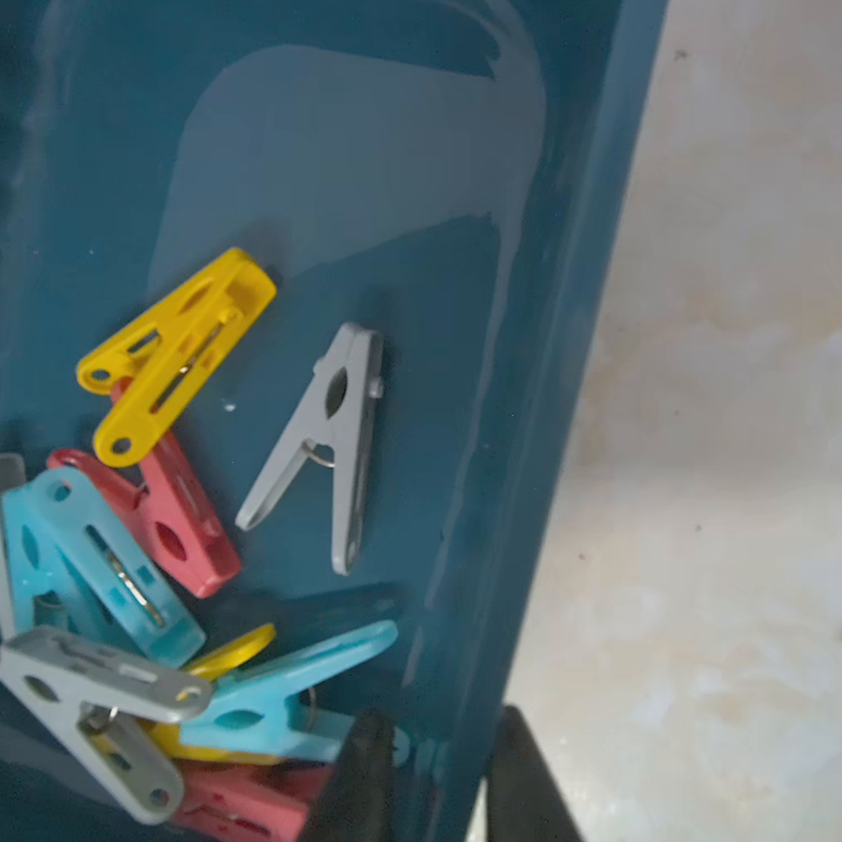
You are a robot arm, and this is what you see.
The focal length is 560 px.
The width across the yellow clothespin at pixel (170, 349) works out to 0.024m.
The true length of the yellow clothespin at pixel (170, 349), not its pixel size, is 0.057m.
The depth of the yellow clothespin at pixel (170, 349) is 0.146m.
